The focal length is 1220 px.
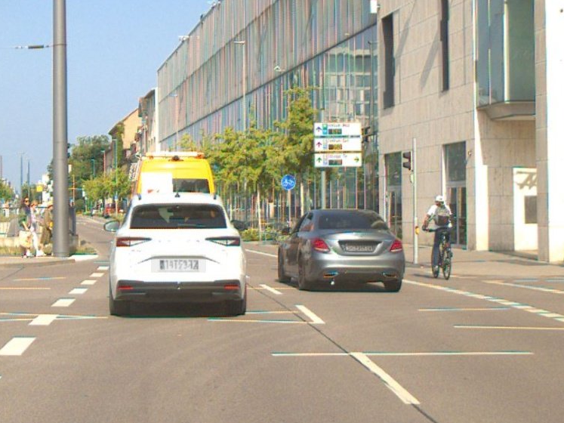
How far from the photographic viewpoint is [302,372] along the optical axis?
10.8m

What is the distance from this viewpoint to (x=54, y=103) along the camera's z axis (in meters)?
34.8

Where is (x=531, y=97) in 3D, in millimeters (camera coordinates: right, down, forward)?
(7795, -3441, 39565)

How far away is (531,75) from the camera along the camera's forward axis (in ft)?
130

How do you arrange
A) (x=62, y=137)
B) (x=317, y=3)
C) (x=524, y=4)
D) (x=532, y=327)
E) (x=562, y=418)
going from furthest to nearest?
(x=317, y=3)
(x=524, y=4)
(x=62, y=137)
(x=532, y=327)
(x=562, y=418)

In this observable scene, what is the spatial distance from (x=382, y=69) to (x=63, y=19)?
20.7 m

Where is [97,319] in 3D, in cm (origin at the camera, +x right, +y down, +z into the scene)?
(-233, 131, 1532)

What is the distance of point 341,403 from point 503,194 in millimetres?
33596

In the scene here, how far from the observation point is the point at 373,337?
13.6 metres

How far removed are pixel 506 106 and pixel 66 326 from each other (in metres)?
27.9

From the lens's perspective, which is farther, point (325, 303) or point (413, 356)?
point (325, 303)

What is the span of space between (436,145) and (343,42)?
15160mm

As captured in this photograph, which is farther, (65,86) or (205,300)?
(65,86)

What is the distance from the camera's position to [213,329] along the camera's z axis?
14201 mm

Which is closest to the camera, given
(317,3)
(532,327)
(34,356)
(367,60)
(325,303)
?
(34,356)

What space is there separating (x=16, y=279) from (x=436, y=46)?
82.5 ft

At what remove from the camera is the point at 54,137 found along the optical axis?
34.7 meters

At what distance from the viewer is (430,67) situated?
4620 cm

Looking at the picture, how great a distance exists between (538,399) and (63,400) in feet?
12.2

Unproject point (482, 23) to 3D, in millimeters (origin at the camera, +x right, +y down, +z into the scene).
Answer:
(6572, -5936, 41346)

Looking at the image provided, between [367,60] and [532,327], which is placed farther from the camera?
[367,60]

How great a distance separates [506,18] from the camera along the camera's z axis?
1558 inches

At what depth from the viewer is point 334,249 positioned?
68.4ft
